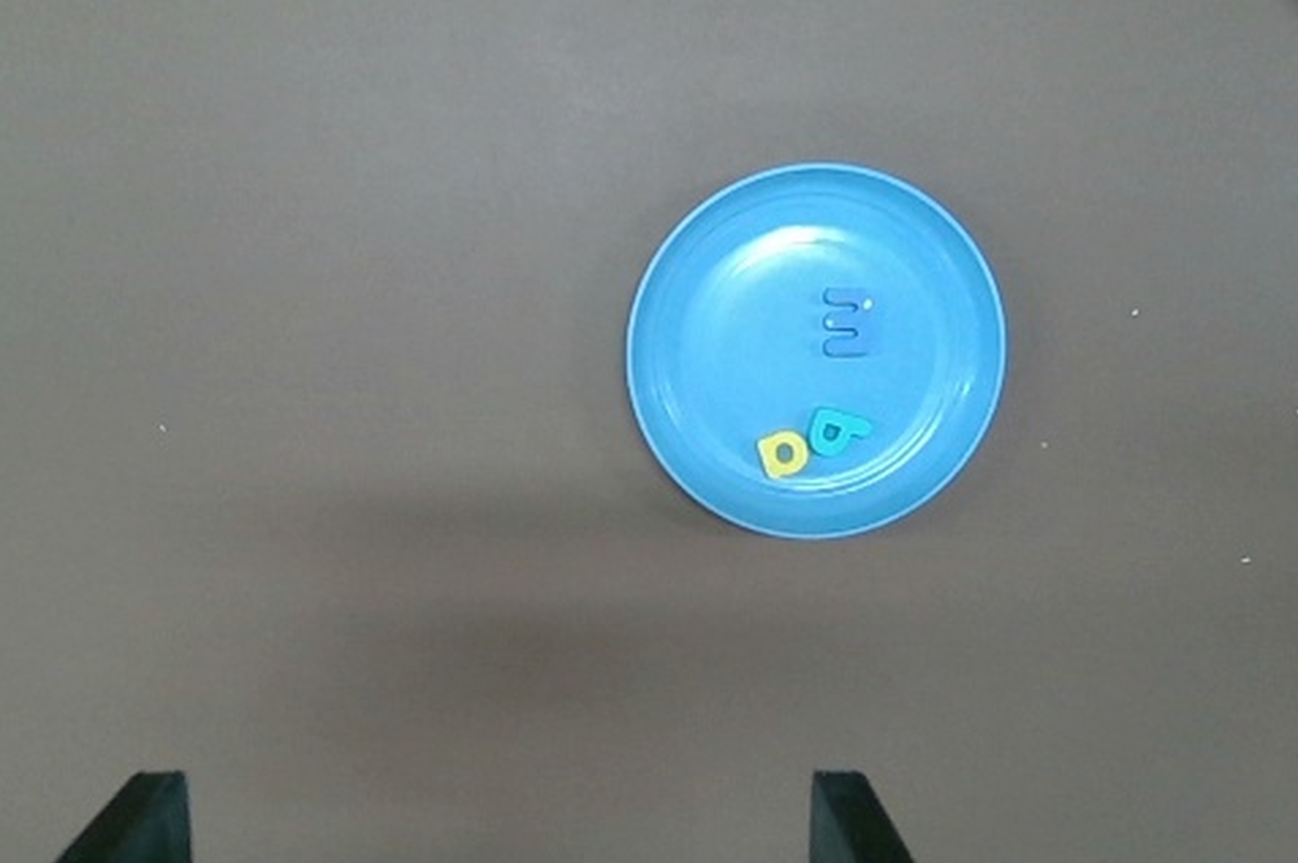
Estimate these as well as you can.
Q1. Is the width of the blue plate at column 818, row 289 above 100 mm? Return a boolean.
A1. true

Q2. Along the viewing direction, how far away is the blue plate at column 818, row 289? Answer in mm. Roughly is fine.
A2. Looking through the camera, the blue plate at column 818, row 289 is about 562 mm away.

